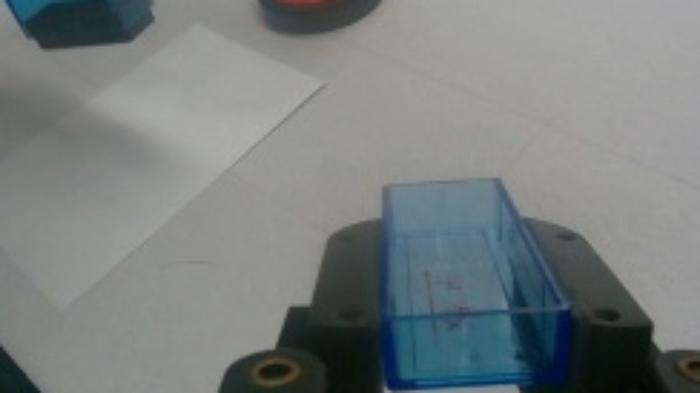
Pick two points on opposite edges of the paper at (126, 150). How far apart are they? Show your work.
Physical size: about 14.5 cm
Opposite edges: (6, 254), (244, 50)
Size in pixels = sqrt((244 - 6)^2 + (254 - 50)^2) = 313 px
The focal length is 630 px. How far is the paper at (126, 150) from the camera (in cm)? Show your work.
Depth = focal length * physical size / size in pixels = 630 * 14.5 / 313 = 29.2 cm
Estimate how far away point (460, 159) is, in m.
0.249
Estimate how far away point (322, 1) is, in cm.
31.1
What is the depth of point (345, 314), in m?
0.079
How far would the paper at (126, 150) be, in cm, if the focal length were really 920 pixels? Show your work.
Depth = focal length * physical size / size in pixels = 920 * 14.5 / 313 = 42.6 cm
